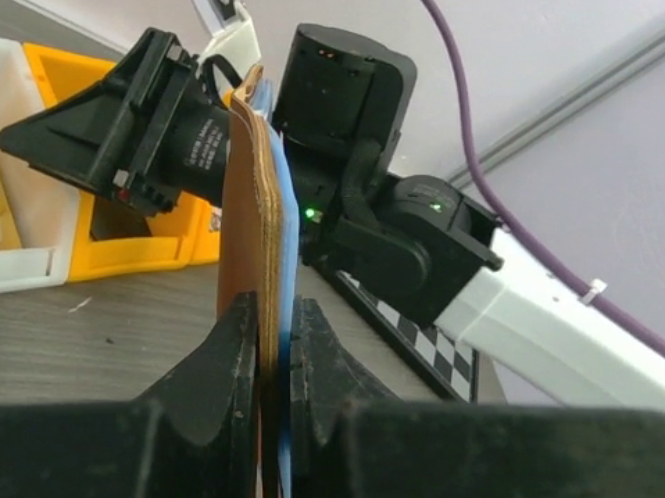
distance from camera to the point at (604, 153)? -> Around 93.9 centimeters.
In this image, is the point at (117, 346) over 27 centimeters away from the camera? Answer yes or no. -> Yes.
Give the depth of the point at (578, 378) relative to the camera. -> Around 33.5 centimeters.
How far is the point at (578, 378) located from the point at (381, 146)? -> Around 16.4 centimeters.
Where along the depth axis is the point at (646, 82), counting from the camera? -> Around 92.3 centimeters.
